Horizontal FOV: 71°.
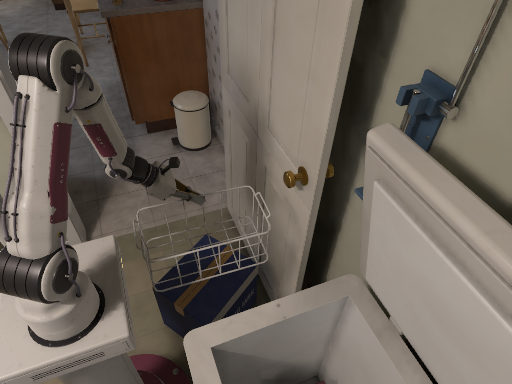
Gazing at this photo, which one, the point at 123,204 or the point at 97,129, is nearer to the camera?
the point at 97,129

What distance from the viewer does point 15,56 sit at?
61.1 centimetres

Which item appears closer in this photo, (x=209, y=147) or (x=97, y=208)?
(x=97, y=208)

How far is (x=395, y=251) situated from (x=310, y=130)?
1.350 feet

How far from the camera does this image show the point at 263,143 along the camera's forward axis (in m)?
1.354

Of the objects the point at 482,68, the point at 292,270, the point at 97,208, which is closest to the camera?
the point at 482,68

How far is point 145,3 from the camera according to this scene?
7.508 ft

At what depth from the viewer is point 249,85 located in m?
1.358

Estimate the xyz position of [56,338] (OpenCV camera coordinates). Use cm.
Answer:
(-42.9, 31.5, 77.9)

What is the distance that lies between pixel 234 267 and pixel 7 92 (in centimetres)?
112.9

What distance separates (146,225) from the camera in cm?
217.6

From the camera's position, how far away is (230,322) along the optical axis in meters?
0.937

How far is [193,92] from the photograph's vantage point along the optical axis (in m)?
2.552

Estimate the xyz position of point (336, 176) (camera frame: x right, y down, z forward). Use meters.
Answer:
(0.286, -0.055, 1.289)

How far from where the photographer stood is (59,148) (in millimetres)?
657

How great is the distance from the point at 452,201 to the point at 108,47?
13.876ft

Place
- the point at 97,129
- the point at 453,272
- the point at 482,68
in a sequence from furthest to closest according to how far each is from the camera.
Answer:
the point at 97,129
the point at 482,68
the point at 453,272

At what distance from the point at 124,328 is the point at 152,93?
83.93 inches

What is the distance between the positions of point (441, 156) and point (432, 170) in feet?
0.974

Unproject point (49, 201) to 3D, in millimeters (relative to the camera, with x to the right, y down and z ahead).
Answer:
(-375, 17, 657)

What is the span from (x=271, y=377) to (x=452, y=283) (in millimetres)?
876

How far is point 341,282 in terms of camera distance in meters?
1.031

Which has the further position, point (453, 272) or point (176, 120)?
point (176, 120)
